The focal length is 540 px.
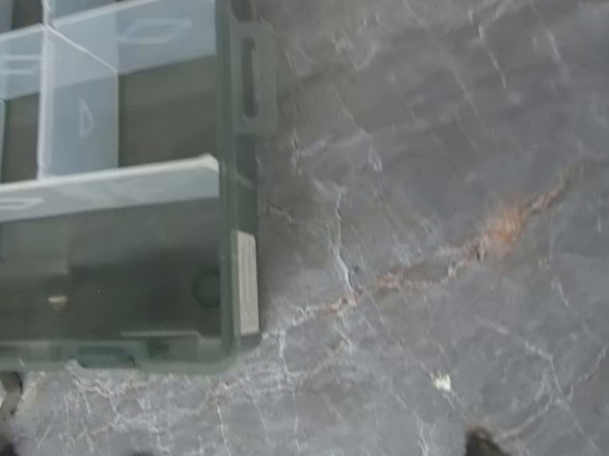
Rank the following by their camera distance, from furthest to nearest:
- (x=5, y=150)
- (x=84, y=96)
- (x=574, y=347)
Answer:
(x=5, y=150)
(x=84, y=96)
(x=574, y=347)

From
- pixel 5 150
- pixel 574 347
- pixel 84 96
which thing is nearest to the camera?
pixel 574 347

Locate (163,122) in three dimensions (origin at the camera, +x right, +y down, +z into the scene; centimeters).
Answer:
(-6.9, -4.8, 25.2)

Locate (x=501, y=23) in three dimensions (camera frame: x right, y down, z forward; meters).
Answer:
(0.078, -0.079, 0.229)

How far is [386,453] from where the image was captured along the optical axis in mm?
218

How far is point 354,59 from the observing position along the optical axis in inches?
9.39

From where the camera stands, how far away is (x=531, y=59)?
0.225 meters

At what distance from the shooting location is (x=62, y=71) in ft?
0.707

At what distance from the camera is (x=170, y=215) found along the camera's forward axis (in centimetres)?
24.7

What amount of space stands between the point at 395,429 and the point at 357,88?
12.8cm

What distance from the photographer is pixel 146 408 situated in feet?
0.787

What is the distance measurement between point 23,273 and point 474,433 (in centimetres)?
21.2

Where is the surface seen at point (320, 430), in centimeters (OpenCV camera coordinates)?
(0.4, 7.3, 22.4)

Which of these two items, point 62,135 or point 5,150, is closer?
point 62,135

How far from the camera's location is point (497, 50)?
0.227 m

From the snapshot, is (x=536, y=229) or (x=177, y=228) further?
(x=177, y=228)

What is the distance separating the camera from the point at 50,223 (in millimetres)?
261

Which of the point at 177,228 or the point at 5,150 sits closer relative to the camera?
the point at 177,228

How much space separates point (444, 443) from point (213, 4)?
0.177m

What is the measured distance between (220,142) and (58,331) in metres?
0.130

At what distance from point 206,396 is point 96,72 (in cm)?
14.6

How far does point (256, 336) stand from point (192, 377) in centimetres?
3.7

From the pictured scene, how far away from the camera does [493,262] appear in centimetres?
21.9
